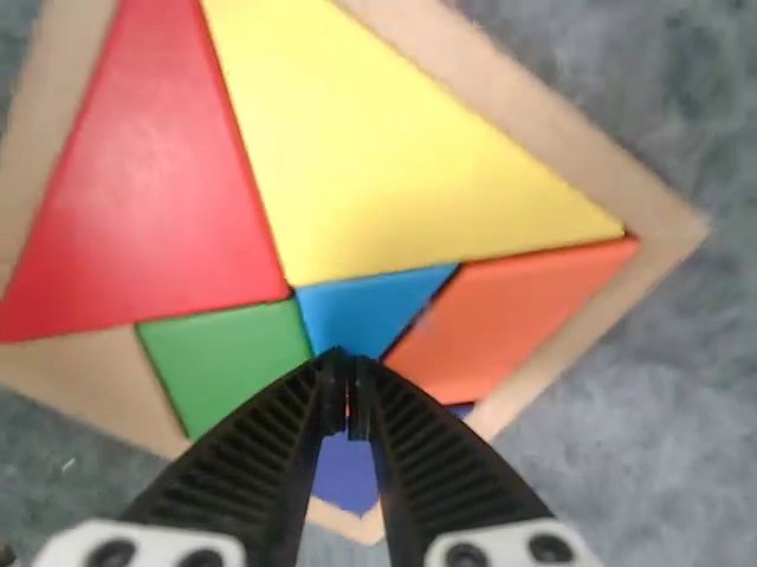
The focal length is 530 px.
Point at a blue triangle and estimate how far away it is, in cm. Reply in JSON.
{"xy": [358, 315], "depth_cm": 12.5}
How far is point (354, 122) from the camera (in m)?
0.104
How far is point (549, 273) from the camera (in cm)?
11.8
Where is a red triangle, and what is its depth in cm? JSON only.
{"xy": [150, 229], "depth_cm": 11.7}
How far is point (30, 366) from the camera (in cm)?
13.3
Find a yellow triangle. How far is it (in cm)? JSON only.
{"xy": [382, 176], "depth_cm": 10.9}
